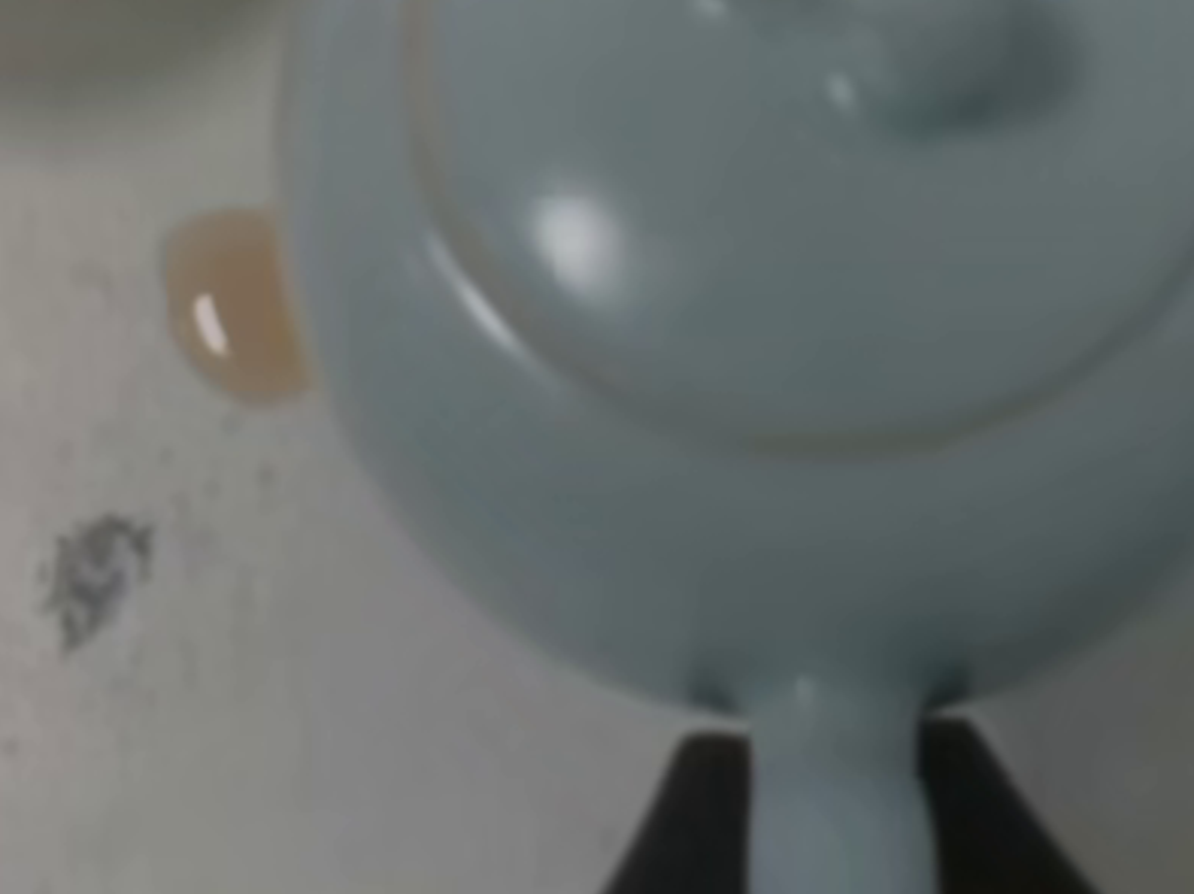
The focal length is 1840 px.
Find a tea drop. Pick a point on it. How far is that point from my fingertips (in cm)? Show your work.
Where the fingertips would meet: pixel (793, 806), depth: about 12.0 cm
Tea drop: pixel (234, 325), depth: about 17.7 cm
Forward = object depth - fingertip depth = 17.7 - 12.0 = 5.7 cm
Right of the fingertips: about -5.2 cm
Down from the fingertips: about -3.2 cm
Total distance = sqrt(forward^2 + right^2 + down^2) = sqrt(5.7^2 + (-5.2)^2 + (-3.2)^2) = 8.4 cm
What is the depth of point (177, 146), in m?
0.181
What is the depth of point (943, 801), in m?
0.101
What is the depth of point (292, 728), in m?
0.171
